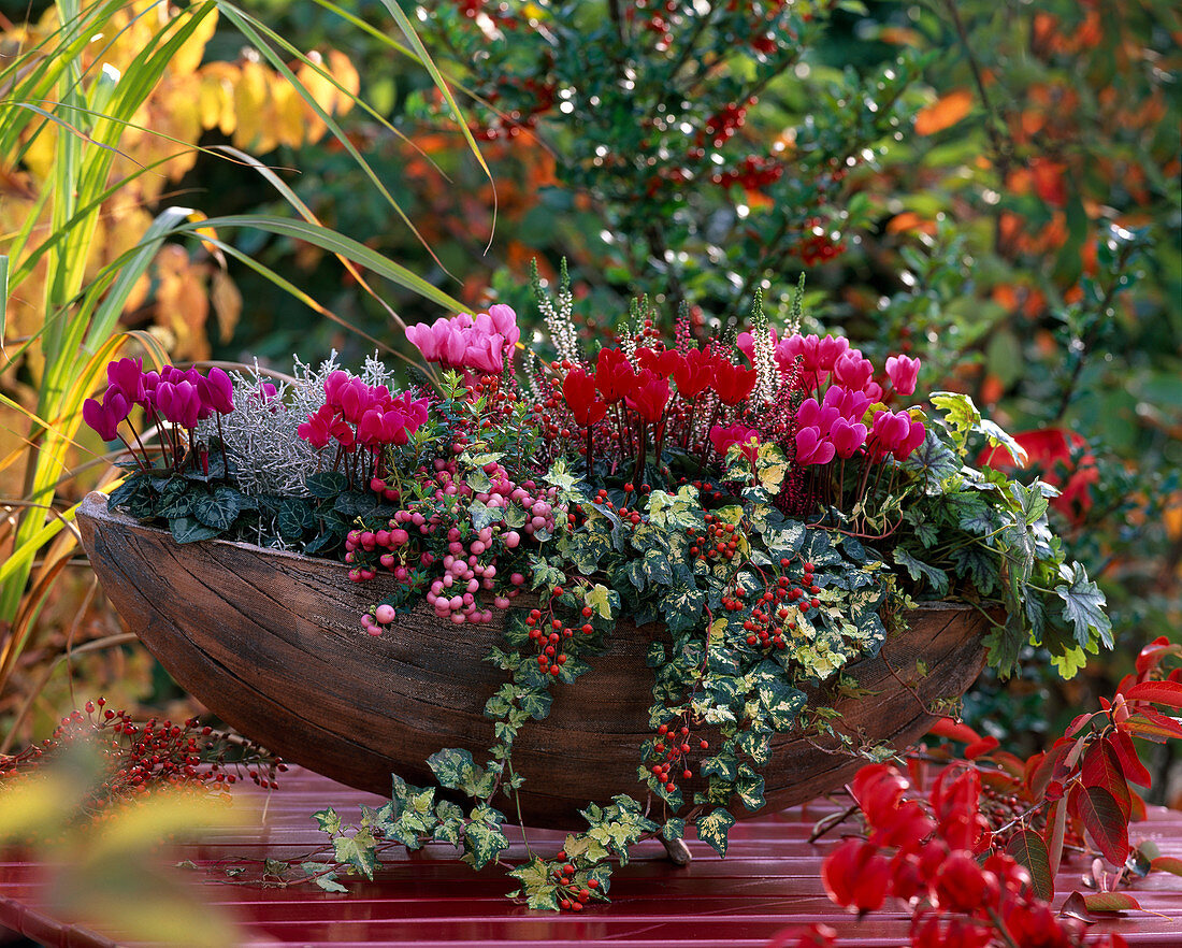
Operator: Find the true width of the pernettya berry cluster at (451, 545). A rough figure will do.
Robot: 129 mm
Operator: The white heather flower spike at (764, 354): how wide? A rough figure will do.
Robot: 13 mm
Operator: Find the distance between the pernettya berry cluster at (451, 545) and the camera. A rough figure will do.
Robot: 866 mm
